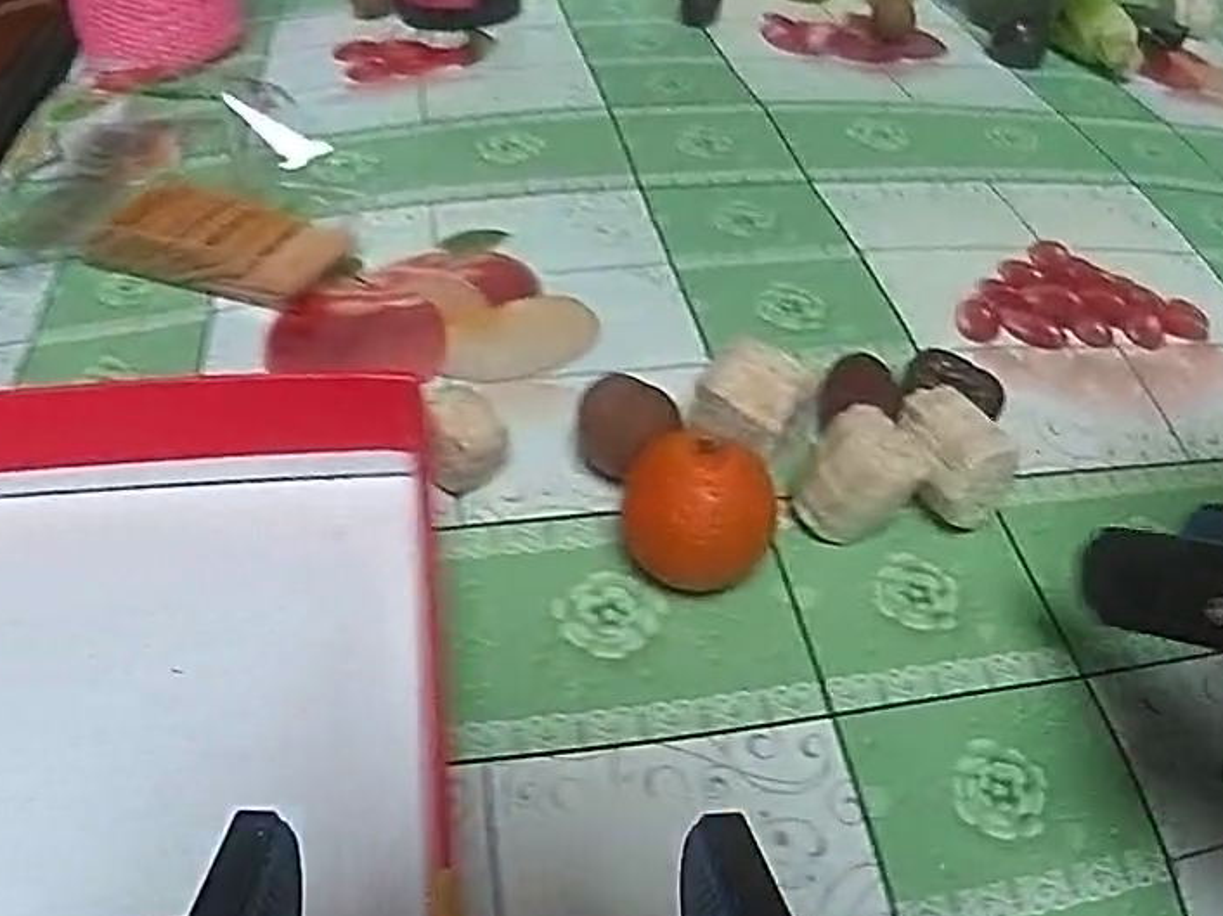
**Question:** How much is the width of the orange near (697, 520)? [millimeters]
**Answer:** About 31 mm

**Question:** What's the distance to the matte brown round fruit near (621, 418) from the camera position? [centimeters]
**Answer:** About 23.1 cm

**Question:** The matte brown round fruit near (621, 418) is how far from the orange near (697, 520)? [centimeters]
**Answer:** About 3.6 cm

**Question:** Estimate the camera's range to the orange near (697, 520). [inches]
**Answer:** About 8.1 in

